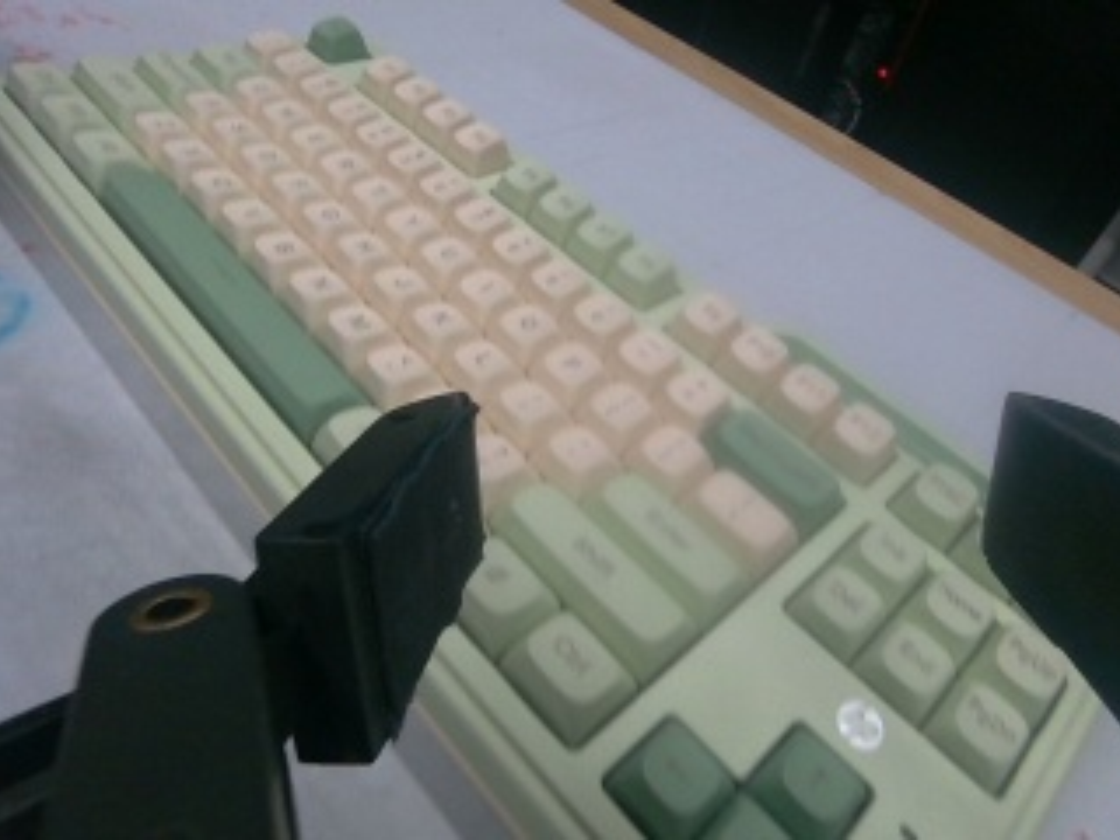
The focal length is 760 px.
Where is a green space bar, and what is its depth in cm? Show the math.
Position in the image: (281, 358)
Edge pixels: (200, 319), (253, 273)
Size in the image = √((253 − 200)² + (319 − 273)²) = 70 px
Real size ≈ 1.8 cm
Depth = focal length × real size / size in the image = 760 × 1.8 / 70 = 19.5 cm
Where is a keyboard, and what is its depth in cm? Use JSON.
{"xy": [743, 659], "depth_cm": 16.4}
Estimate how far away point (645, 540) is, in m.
0.172
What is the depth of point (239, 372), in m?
0.190
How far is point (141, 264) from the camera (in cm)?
20.6
